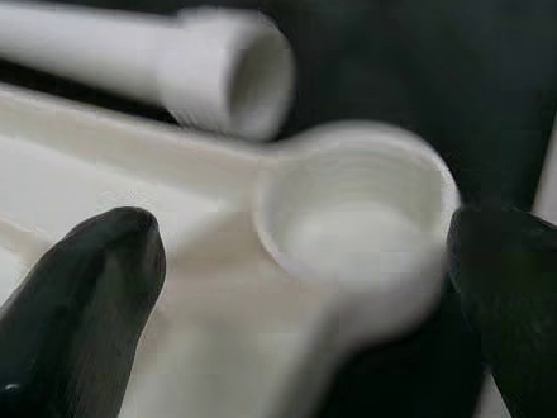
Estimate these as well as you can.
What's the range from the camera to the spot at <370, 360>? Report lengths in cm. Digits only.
14.8

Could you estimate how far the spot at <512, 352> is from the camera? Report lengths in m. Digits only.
0.081

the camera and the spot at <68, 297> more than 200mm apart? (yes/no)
No

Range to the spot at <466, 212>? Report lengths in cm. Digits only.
9.8

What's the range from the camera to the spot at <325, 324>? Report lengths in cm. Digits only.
13.1

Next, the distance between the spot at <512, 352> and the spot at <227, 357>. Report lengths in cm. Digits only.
6.9

